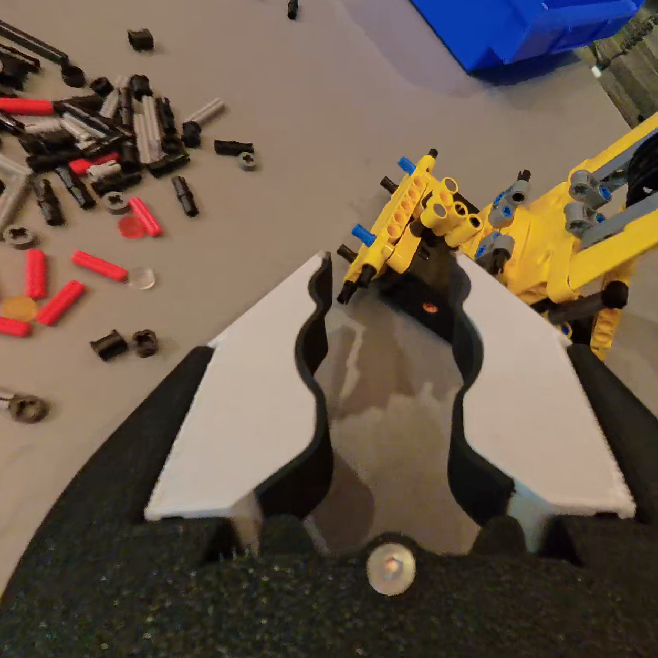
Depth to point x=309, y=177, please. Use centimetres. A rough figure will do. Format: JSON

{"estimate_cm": 20}

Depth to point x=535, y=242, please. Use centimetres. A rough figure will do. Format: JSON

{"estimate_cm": 16}

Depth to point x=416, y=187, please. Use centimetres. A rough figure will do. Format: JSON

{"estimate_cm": 17}

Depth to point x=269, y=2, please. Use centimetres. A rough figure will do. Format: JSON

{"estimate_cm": 23}

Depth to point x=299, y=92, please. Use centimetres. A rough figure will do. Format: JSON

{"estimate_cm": 22}

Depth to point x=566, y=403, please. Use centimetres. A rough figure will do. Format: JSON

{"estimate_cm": 7}

